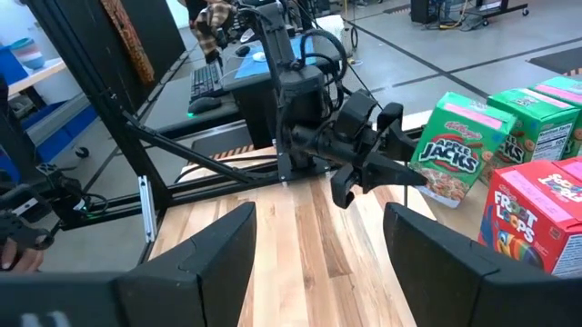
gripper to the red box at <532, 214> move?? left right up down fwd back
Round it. 0.16m right, 0.05m down, 0.09m forward
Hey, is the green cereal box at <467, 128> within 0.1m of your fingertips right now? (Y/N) N
